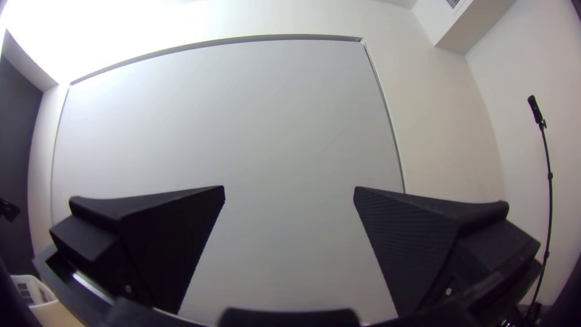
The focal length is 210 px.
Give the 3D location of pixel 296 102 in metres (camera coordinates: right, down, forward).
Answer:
(0.022, -0.140, 0.798)

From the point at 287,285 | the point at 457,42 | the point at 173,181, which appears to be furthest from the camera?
the point at 457,42

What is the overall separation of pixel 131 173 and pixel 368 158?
962 millimetres

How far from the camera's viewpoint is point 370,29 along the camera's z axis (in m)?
0.970

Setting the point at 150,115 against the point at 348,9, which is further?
the point at 348,9

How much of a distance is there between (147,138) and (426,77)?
1391 millimetres

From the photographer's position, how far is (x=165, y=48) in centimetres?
83.5

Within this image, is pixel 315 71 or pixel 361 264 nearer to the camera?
pixel 361 264

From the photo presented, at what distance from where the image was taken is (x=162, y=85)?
77.6 cm

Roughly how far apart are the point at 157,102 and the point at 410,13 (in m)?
1.625

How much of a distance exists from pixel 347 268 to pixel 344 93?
0.692 m

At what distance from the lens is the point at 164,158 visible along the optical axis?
0.693m

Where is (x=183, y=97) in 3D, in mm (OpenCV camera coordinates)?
(-446, -170, 767)

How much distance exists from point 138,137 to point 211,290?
67.4 cm

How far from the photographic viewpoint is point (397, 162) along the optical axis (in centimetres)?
77.1

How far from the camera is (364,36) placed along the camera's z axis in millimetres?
947

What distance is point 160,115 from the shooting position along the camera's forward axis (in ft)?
2.425

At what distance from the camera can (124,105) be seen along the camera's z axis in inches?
29.04

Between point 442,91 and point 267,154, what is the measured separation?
0.998 metres

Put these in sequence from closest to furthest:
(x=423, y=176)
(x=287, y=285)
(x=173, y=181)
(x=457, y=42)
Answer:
(x=287, y=285) < (x=173, y=181) < (x=423, y=176) < (x=457, y=42)

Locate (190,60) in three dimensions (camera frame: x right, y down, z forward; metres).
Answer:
(-0.456, -0.354, 0.818)

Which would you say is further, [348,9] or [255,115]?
[348,9]

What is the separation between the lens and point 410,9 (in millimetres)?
1102
